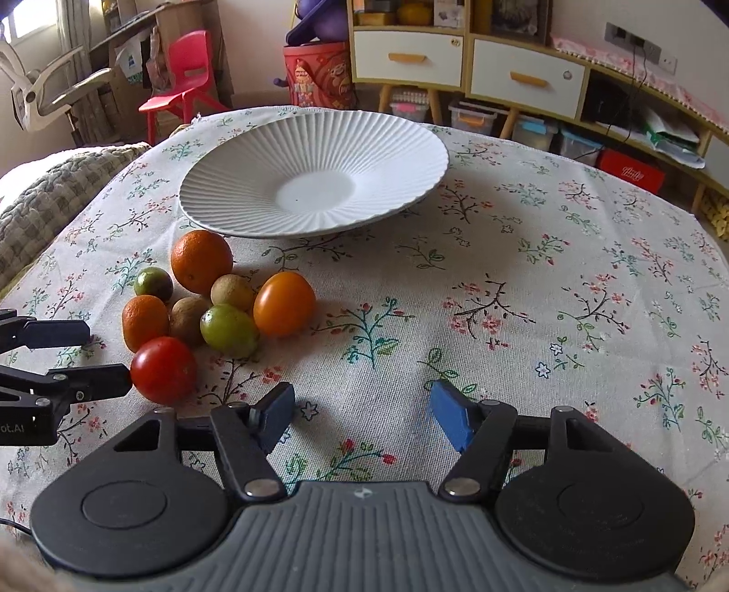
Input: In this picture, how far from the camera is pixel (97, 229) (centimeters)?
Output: 26.9 cm from the camera.
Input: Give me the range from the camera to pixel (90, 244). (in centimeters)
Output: Around 25.2 cm.
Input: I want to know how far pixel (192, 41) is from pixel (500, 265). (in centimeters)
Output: I'd say 151.6 cm.
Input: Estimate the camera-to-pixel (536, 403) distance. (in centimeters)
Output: It's 15.3 cm away.
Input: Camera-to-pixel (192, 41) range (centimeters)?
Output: 93.2 cm.
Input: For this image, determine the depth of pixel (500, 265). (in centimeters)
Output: It's 21.6 cm away.
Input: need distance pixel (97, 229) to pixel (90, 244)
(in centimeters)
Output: Somewhere around 2.8 cm.
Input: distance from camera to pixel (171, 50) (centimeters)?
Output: Somewhere near 98.1 cm.
